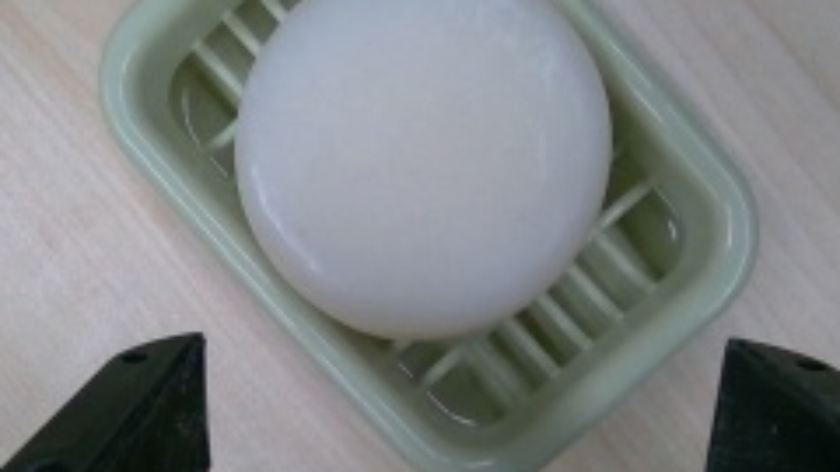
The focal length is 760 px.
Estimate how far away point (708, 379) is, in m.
0.177
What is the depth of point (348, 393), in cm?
15.0
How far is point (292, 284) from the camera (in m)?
0.137
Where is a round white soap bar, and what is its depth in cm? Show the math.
Pixel: (425, 145)
Edges: (288, 12), (556, 279)
Size in pixels = sqrt((556 - 288)^2 + (279 - 12)^2) = 378 px
Actual size: about 6.4 cm
Distance = focal length * actual size / size in pixels = 760 * 6.4 / 378 = 12.9 cm
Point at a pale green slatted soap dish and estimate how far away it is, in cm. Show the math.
Pixel: (673, 295)
Edges: (266, 306), (589, 1)
Size in pixels = sqrt((589 - 266)^2 + (306 - 1)^2) = 444 px
Actual size: about 8.4 cm
Distance = focal length * actual size / size in pixels = 760 * 8.4 / 444 = 14.4 cm
